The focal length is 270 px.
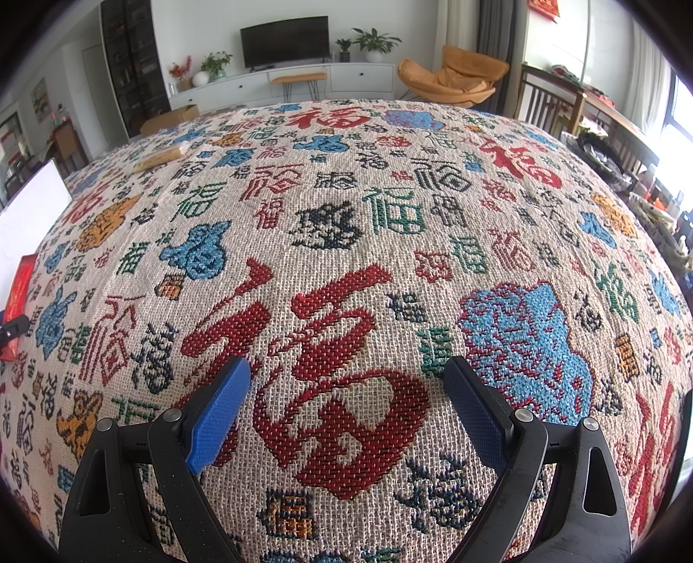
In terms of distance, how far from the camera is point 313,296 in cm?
13.7

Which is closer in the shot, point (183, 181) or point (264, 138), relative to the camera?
point (183, 181)

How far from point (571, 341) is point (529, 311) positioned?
0.034 metres

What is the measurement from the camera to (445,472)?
8.2 centimetres

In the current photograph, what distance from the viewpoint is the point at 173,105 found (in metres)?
1.935

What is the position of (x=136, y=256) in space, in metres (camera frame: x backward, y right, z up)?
(-0.163, -0.162, 0.024)

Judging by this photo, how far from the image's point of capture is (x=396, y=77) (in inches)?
73.52

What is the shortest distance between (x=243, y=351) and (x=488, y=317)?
0.406 ft

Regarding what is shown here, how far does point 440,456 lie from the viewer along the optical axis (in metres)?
0.087

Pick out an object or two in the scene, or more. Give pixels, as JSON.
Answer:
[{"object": "white box", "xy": [37, 201]}]

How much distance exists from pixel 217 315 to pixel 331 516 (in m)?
0.110

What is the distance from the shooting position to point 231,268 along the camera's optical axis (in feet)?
0.497

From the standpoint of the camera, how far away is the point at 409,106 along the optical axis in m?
0.369

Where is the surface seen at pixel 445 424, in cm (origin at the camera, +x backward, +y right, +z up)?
(-9.5, 4.3, -5.7)

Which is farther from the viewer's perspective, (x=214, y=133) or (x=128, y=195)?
(x=214, y=133)

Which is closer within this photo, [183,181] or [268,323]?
[268,323]

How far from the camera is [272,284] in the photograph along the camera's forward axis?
0.463ft

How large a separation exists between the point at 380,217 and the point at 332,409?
0.124 meters
